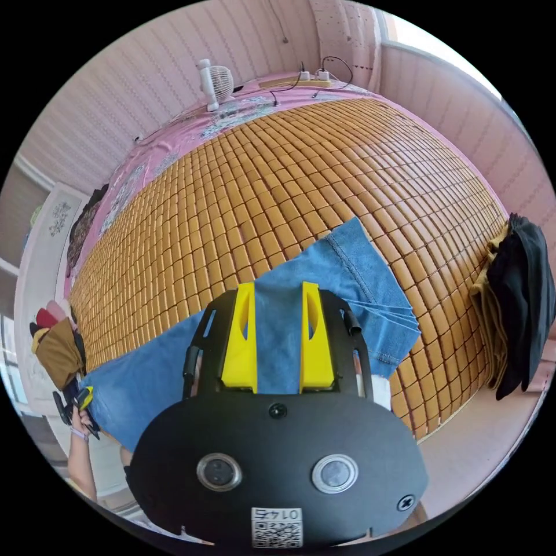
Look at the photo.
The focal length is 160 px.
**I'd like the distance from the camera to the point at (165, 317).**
That's 21.1 centimetres.

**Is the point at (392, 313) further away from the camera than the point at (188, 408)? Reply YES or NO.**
YES

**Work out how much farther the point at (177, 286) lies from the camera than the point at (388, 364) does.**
Roughly 8.6 centimetres farther from the camera.

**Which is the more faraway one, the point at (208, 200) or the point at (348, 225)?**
I'd go with the point at (208, 200).

